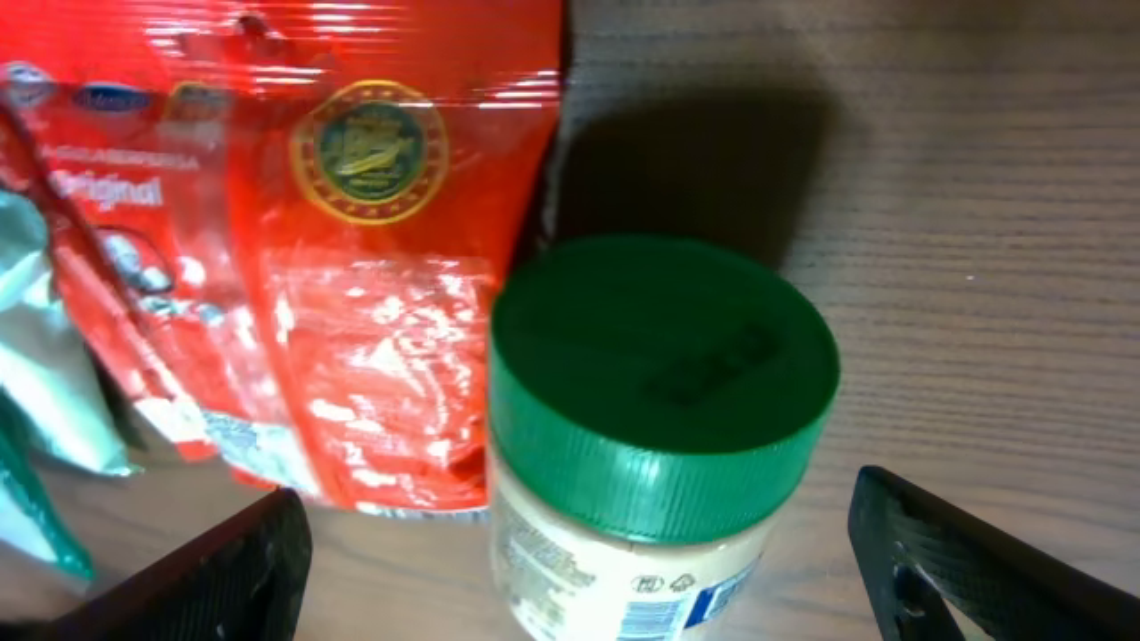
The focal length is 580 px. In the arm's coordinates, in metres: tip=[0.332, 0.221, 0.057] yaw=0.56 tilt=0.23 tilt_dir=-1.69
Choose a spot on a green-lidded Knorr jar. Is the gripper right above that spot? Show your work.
Green-lidded Knorr jar: at (667, 355)
Going straight down, the gripper lands at: (567, 508)
Error right in the picture: about 0.015 m
Error up in the picture: about 0.019 m
Picture right, in the arm's axes = (cos(yaw), sin(yaw)) = (cos(0.56), sin(0.56)) = (0.847, 0.531)
Picture up, in the arm's axes = (-sin(yaw), cos(yaw)) = (-0.531, 0.847)
Move = error right * picture right + error up * picture up = 0.015 * (0.847, 0.531) + 0.019 * (-0.531, 0.847) = (0.003, 0.024) m
Target = tip + move = (0.332, 0.221) + (0.003, 0.024) = (0.335, 0.245) m
Length of the move = sqrt(0.003^2 + 0.024^2) = 0.024 m
Lined up (within 0.02 m)? 0.024 >= 0.02, so no
